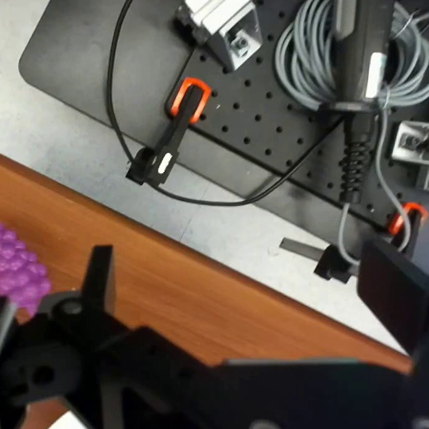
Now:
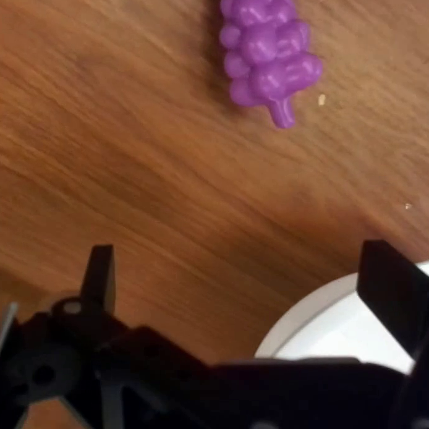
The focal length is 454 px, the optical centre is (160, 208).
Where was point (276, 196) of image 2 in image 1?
hidden
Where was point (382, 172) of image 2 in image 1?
hidden
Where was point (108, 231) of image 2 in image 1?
out of view
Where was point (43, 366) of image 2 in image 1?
on the gripper
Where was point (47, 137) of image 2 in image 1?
out of view
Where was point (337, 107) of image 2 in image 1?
hidden
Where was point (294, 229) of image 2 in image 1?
hidden
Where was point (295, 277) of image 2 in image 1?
hidden
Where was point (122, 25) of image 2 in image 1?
out of view
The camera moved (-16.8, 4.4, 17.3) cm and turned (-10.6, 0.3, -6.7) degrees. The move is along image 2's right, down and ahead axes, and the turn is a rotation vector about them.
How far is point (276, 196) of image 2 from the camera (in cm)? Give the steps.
Same point in image 1: hidden, so can't triangulate
Depth ~ 24.6 cm
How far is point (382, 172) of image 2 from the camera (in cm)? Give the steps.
Same point in image 1: hidden, so can't triangulate
Depth ~ 25.0 cm
